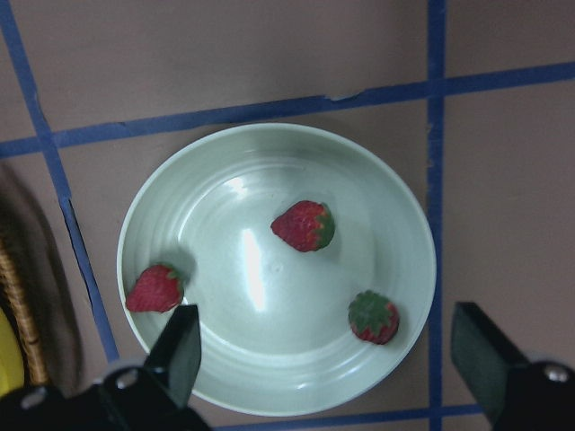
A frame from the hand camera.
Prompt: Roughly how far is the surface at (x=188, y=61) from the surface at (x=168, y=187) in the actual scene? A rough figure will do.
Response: The distance is about 74 mm.

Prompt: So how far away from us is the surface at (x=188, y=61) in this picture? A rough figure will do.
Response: 241 mm.

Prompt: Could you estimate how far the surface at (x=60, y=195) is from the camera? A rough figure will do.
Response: Maybe 271 mm.

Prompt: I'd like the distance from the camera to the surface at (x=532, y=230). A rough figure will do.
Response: Close to 269 mm.

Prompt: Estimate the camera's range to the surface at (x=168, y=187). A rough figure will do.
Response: The depth is 251 mm.

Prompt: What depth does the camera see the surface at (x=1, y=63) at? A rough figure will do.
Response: About 244 mm from the camera.

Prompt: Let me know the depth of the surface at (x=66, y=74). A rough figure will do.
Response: Somewhere near 245 mm.

